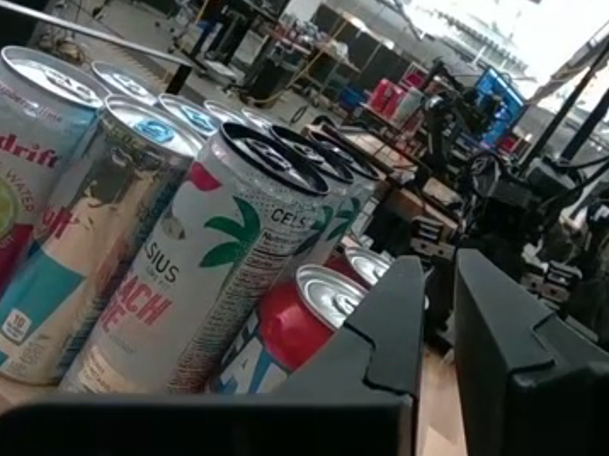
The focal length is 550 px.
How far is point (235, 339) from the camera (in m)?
0.24
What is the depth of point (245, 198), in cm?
21.1
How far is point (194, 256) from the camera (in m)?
0.22
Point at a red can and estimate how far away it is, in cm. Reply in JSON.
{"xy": [307, 307], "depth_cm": 21.9}
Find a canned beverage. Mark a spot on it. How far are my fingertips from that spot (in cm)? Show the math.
Where the fingertips would meet: at (423, 283), depth ≈ 11.0 cm
Canned beverage: at (114, 191), depth ≈ 23.1 cm
Ahead = object depth - fingertip depth = 23.1 - 11.0 = 12.1 cm
Right of the fingertips ≈ -11.9 cm
Down from the fingertips ≈ -1.7 cm
Distance = √(ahead² + right² + down²) = √(12.1² + (-11.9)² + (-1.7)²) = 17.1 cm
